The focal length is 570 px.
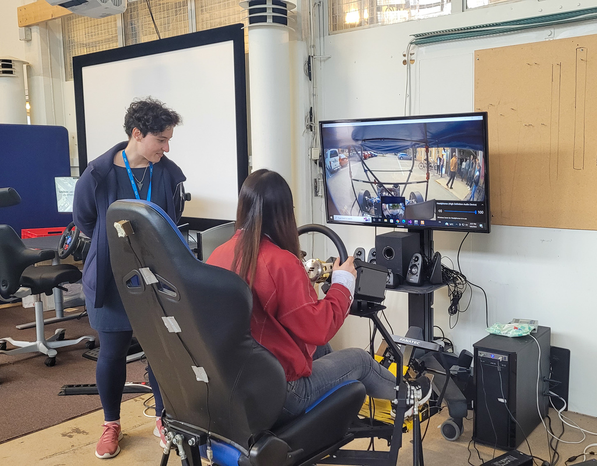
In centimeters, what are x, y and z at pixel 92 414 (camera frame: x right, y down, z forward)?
(-107, 94, 295)

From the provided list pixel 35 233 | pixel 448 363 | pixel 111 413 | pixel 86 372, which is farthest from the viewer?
pixel 35 233

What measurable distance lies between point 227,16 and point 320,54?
97 cm

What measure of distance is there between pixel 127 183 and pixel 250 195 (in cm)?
93

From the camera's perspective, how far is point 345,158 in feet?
10.1

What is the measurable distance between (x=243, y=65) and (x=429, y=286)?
1.96 m

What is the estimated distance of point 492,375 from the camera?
8.17 feet

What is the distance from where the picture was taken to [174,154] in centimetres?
432

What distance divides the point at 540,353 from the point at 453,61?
5.04 feet

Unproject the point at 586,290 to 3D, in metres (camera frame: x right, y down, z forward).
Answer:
(1.39, 0.28, 2.74)

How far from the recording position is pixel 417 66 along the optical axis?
3.12 m

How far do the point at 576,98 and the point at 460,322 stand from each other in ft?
4.25

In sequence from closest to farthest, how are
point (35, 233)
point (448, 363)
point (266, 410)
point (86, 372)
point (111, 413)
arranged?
point (266, 410)
point (111, 413)
point (448, 363)
point (86, 372)
point (35, 233)

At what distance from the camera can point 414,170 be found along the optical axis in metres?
2.85

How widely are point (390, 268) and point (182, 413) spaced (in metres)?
1.50

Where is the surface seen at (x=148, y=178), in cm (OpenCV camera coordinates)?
(-65, -23, 244)

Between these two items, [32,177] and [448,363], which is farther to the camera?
[32,177]

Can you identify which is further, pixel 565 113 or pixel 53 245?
pixel 53 245

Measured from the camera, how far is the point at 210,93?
13.1 feet

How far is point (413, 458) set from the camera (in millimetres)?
1845

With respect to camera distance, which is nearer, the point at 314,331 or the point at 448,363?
the point at 314,331

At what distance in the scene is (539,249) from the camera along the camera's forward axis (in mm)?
2838

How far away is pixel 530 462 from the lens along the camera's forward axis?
2191mm
